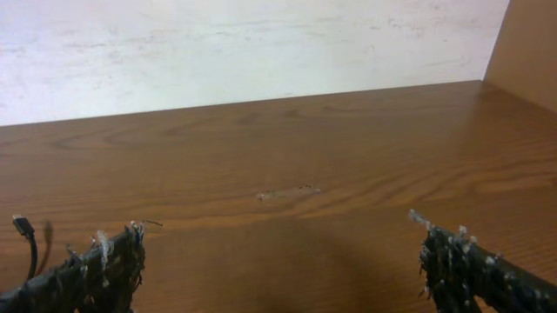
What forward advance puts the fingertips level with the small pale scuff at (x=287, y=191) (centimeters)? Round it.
24 centimeters
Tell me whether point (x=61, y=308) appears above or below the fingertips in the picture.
below
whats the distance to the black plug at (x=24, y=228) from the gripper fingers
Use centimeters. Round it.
36 centimeters
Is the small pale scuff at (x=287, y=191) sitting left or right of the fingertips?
right
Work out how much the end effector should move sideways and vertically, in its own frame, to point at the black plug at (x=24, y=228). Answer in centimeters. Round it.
left by 28 centimeters, down by 14 centimeters
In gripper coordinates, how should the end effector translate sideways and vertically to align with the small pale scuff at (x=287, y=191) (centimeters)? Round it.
right by 1 centimeter, then down by 12 centimeters
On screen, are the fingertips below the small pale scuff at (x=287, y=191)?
yes
